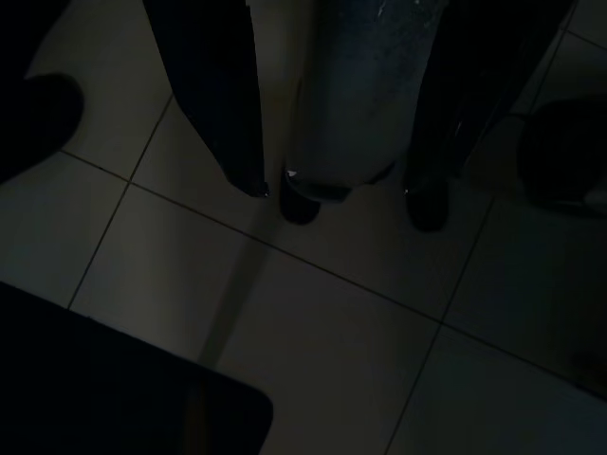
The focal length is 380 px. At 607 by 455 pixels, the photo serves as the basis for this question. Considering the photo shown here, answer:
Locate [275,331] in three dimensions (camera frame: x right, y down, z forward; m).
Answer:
(-0.046, 0.159, 0.614)

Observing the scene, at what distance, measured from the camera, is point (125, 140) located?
23.31 inches

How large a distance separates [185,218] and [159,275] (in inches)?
3.92

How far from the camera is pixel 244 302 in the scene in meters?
0.61

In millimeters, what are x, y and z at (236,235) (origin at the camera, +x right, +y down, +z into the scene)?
(-108, 2, 608)

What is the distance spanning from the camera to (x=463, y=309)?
63.7 centimetres

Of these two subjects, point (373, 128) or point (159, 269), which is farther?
point (159, 269)

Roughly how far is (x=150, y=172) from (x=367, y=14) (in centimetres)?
54.6

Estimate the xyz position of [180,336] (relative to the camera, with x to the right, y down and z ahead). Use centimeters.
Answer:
(-19.8, 16.4, 60.2)

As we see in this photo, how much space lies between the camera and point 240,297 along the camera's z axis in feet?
2.00

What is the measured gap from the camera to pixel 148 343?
0.59m

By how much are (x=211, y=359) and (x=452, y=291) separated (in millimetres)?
417

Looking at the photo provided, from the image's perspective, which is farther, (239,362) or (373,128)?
(239,362)

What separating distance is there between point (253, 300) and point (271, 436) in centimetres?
22.5

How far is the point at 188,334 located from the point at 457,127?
1.966 feet

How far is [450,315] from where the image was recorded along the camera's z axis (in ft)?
2.08

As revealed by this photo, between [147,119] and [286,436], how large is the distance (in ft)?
1.84

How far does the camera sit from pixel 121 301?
596mm

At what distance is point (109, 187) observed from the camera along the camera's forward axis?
592 millimetres

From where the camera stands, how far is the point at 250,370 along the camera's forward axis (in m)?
0.61

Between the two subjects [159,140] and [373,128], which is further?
[159,140]
